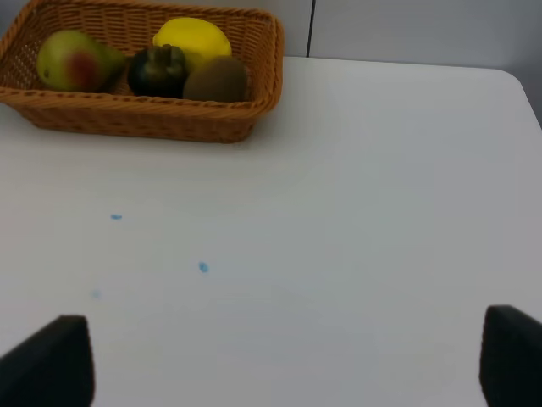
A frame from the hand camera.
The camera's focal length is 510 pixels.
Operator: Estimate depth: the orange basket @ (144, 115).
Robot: 535 mm.
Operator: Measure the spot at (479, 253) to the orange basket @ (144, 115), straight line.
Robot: 364 mm.
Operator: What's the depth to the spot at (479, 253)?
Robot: 498 mm.
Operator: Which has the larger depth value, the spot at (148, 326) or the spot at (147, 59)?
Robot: The spot at (147, 59).
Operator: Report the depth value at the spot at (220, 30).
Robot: 648 mm.
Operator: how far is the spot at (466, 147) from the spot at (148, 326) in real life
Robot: 416 mm.
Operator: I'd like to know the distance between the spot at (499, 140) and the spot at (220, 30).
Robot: 369 mm.
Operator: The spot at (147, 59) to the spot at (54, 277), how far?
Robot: 251 mm.
